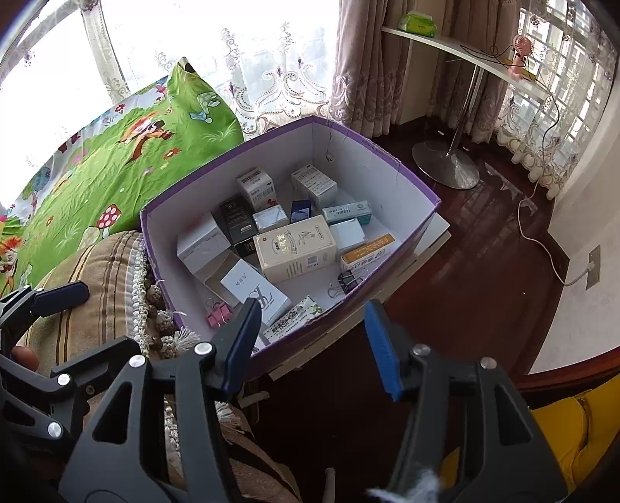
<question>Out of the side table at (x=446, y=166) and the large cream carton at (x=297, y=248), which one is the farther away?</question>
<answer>I'd go with the side table.</answer>
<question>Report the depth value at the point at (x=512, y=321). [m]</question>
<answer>Somewhere near 0.704 m.</answer>
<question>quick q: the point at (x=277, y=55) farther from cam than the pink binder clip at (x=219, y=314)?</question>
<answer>Yes</answer>
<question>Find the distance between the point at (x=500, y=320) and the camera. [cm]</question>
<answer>The point at (x=500, y=320) sits about 71.8 cm away.</answer>
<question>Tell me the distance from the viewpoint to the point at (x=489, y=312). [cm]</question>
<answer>Depth: 74.2 cm.</answer>
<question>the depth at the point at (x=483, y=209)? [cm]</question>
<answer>That's 101.9 cm.</answer>
